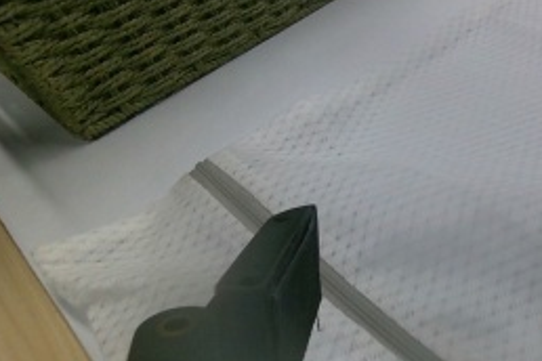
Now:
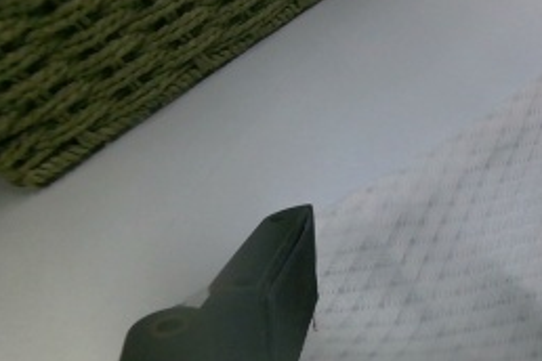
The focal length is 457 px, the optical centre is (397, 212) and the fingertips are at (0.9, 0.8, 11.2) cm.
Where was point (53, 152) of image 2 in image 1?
[105, 114]
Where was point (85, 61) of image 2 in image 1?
[131, 58]
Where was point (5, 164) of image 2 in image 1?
[76, 119]
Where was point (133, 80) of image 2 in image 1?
[158, 73]
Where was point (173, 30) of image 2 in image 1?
[184, 44]
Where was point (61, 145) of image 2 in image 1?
[111, 111]
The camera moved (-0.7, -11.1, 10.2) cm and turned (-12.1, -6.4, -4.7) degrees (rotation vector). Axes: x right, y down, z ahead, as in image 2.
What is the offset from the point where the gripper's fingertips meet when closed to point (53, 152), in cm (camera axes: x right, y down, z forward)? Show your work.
In image 1: (105, 114)
Lens distortion: small
Corrected for the turn = (105, 114) rotated by (12.1, 6.4, 4.7) degrees = (167, -6)
Parallax in y = -6 − 152 = -158 px
Pixels from centre = -6 − 212 = -218 px
Depth = (focal length × move down − pixels from centre × move ahead) ÷ parallax = (457 × (-11.1) − (-218) × 10.2) ÷ (-158) = (-5072.7 − (-2223.6)) ÷ (-158) = -2849.1 ÷ (-158) = 18.0 cm
Right of the camera ≈ -13.7 cm
Down from the camera ≈ -2.4 cm
From the fingertips = (right, down, depth) − fingertips = (-13.7, -2.4, 18.0) − (0.9, 0.8, 11.2) = (-14.6, -3.2, 6.8) cm
Is that point where the fingertips would close? no
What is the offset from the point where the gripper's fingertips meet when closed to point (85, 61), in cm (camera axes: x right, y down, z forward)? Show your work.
In image 1: (131, 58)
Lens distortion: small
Corrected for the turn = (131, 58) rotated by (12.1, 6.4, 4.7) degrees = (190, -68)
Parallax in y = -68 − 61 = -129 px
Pixels from centre = -68 − 212 = -280 px
Depth = (focal length × move down − pixels from centre × move ahead) ÷ parallax = (457 × (-11.1) − (-280) × 10.2) ÷ (-129) = (-5072.7 − (-2856)) ÷ (-129) = -2216.7 ÷ (-129) = 17.2 cm
Right of the camera = (x − centre x) × depth ÷ focal length = (85 − 397) × 17.2 ÷ 457 = -11.7 cm
Down from the camera = (y − centre y) × depth ÷ focal length = (61 − 212) × 17.2 ÷ 457 = -5.7 cm
From the fingertips = (right, down, depth) − fingertips = (-11.7, -5.7, 17.2) − (0.9, 0.8, 11.2) = (-12.6, -6.5, 6.0) cm
Is that point where the fingertips would close? no
